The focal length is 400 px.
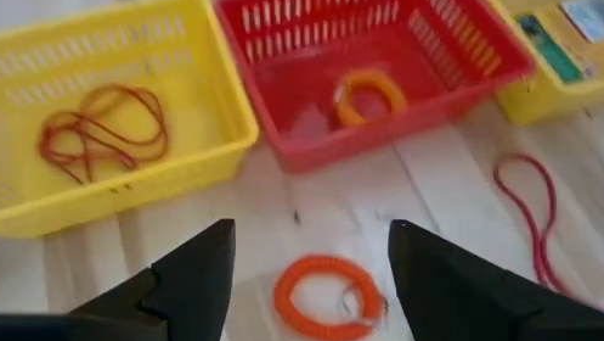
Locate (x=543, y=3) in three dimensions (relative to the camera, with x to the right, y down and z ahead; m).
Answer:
(0.181, -0.125, 0.305)

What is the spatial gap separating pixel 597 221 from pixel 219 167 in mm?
226

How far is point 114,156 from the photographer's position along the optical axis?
9.31 inches

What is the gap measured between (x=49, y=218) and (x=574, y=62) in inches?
13.37

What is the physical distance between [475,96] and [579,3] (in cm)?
16.3

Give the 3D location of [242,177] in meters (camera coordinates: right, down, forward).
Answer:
(-0.037, 0.004, 0.241)

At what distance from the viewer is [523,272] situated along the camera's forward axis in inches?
9.08

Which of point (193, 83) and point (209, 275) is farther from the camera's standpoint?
point (193, 83)

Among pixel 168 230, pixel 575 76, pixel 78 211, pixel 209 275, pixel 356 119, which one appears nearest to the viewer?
pixel 209 275

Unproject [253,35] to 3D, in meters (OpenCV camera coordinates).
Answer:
(-0.032, -0.088, 0.255)

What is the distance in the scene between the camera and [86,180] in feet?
0.75

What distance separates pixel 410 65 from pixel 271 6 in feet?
0.35

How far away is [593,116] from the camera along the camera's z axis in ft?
0.92

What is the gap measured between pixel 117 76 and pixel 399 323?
22.7 cm

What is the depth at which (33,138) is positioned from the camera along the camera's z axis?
0.776 ft

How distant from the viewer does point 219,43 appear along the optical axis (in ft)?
0.69

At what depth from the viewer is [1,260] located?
20.8 cm

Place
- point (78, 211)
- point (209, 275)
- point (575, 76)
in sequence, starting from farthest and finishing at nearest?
point (575, 76)
point (78, 211)
point (209, 275)

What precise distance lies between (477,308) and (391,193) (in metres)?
0.18

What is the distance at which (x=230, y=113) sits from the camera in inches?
8.82

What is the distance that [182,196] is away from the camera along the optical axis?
232mm

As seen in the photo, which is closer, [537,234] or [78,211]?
[78,211]

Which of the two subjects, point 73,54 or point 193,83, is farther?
point 193,83
